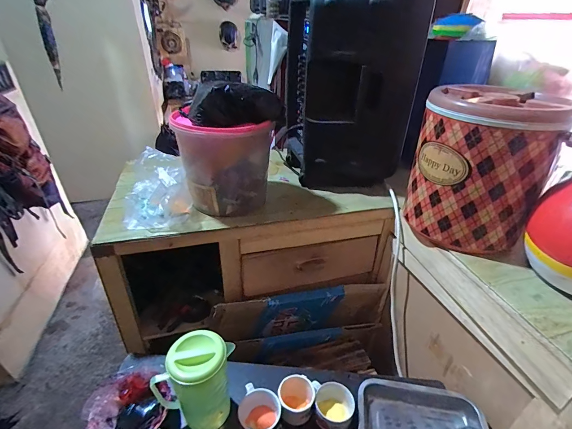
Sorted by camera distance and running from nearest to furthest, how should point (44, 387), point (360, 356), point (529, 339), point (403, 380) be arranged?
point (529, 339) < point (403, 380) < point (360, 356) < point (44, 387)

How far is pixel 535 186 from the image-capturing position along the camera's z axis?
0.634 meters

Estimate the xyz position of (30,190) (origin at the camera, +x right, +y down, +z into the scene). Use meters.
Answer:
(-1.387, -0.127, 1.720)

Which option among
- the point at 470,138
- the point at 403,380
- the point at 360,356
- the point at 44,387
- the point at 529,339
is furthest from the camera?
the point at 44,387

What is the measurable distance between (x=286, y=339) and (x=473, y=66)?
1063 millimetres

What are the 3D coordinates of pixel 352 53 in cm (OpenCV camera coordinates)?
(16.5, -40.0, 78.7)

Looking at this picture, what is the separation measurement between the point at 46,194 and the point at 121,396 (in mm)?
1540

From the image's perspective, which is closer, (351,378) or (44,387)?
(351,378)

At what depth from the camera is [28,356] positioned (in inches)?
69.15

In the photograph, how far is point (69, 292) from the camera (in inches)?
87.98

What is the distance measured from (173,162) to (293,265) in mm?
467

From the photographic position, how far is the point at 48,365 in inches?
67.25

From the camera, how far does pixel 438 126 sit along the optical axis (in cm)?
67.1

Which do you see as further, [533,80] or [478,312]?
[533,80]

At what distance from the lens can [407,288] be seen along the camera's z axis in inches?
35.84

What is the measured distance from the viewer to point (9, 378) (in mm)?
1573

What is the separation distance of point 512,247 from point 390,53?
544 millimetres

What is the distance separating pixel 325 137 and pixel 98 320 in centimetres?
176.2

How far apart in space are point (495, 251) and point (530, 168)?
19.9cm

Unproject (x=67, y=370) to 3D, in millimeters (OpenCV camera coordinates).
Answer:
(-1187, 852, 1723)

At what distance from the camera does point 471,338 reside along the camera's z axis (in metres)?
0.727

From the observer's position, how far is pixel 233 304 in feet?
2.783

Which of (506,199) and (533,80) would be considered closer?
(506,199)
